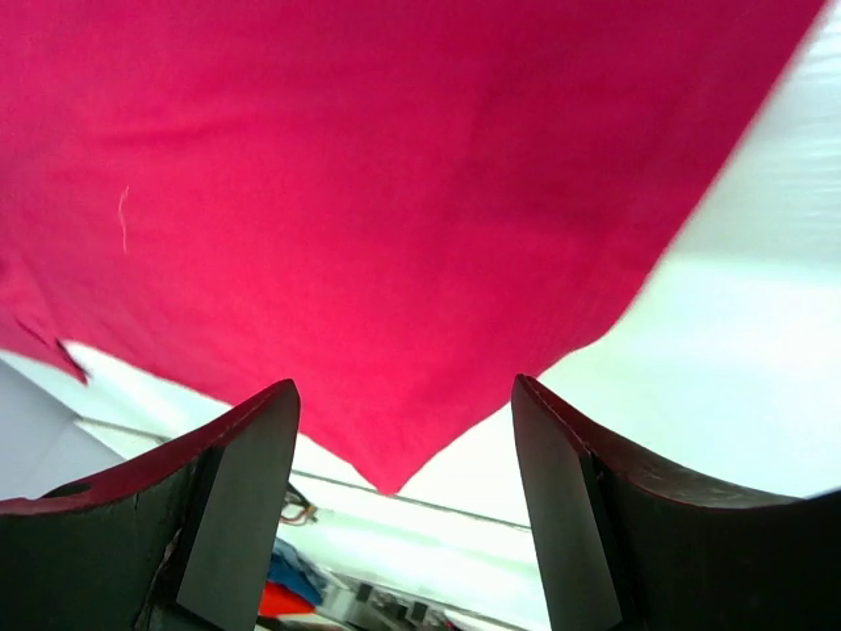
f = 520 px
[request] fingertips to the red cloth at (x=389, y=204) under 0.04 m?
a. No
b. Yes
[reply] a
